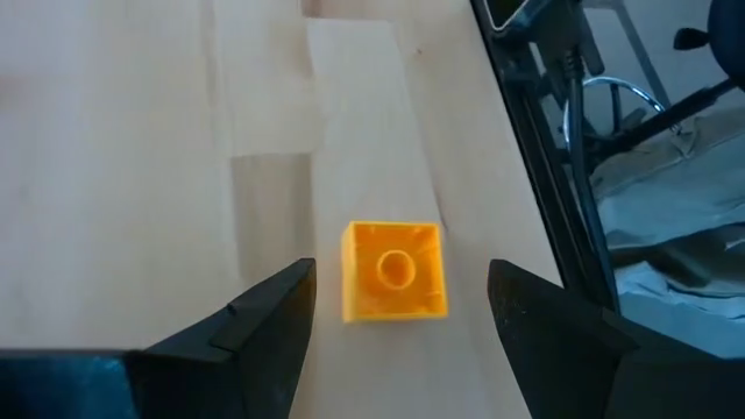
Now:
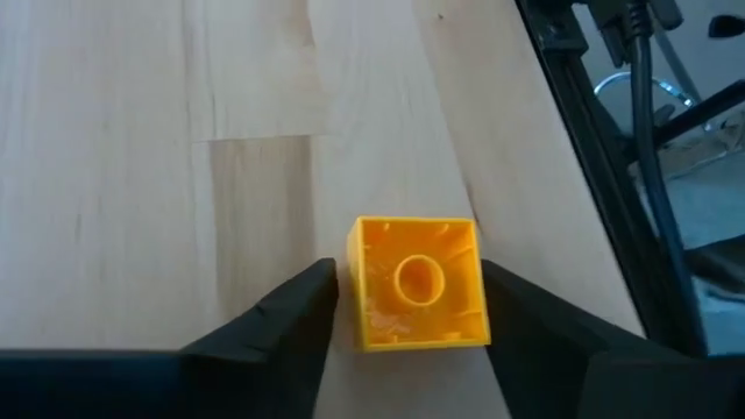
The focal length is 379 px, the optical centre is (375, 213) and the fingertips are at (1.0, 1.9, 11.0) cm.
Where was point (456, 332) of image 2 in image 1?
[424, 307]
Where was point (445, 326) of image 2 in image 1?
[416, 302]
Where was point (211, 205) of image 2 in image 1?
[233, 209]
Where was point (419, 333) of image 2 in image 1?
[396, 307]
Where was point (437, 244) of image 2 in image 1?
[410, 242]
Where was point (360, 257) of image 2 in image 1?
[351, 252]
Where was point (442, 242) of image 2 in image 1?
[414, 241]
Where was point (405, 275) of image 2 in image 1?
[385, 265]
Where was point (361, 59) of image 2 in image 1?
[352, 89]
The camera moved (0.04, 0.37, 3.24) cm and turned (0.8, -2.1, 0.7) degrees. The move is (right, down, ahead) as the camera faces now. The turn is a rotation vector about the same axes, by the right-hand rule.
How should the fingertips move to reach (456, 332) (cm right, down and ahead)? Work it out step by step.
Match in image 1: (424, 307)
Lens distortion: small
Corrected for the turn = (424, 307) rotated by (-0.8, 2.1, -0.7) degrees = (440, 312)
Shift in y = 312 - 332 = -20 px
Pixels from centre = 312 - 213 = 99 px
Depth = (focal length · move down - pixels from centre · move ahead) / shift = (379 · 0.37 - 99 · 3.24) / (-20) = (140.23 - 320.76) / (-20) = -180.53 / (-20) = 9.0 cm
Right of the camera = (x - centre x) · depth / focal length = (456 - 375) · 9.0 / 379 = 1.9 cm
Down from the camera = (y - centre y) · depth / focal length = (332 - 213) · 9.0 / 379 = 2.8 cm
Offset = (right, down, depth) - fingertips = (1.9, 2.8, 9.0) - (1.0, 1.9, 11.0) = (0.9, 0.9, -2.0) cm
Would closing now pinch that exact spot? yes
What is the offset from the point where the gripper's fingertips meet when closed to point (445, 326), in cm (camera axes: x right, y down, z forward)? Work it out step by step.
Match in image 1: (416, 302)
Lens distortion: small
Corrected for the turn = (416, 302) rotated by (-0.8, 2.1, -0.7) degrees = (431, 307)
Shift in y = 307 - 326 = -19 px
Pixels from centre = 307 - 213 = 94 px
Depth = (focal length · move down - pixels from centre · move ahead) / shift = (379 · 0.37 - 94 · 3.24) / (-19) = (140.23 - 304.56) / (-19) = -164.33 / (-19) = 8.6 cm
Right of the camera = (x - centre x) · depth / focal length = (445 - 375) · 8.6 / 379 = 1.6 cm
Down from the camera = (y - centre y) · depth / focal length = (326 - 213) · 8.6 / 379 = 2.6 cm
Offset = (right, down, depth) - fingertips = (1.6, 2.6, 8.6) - (1.0, 1.9, 11.0) = (0.6, 0.7, -2.4) cm
Would closing now pinch that exact spot? yes
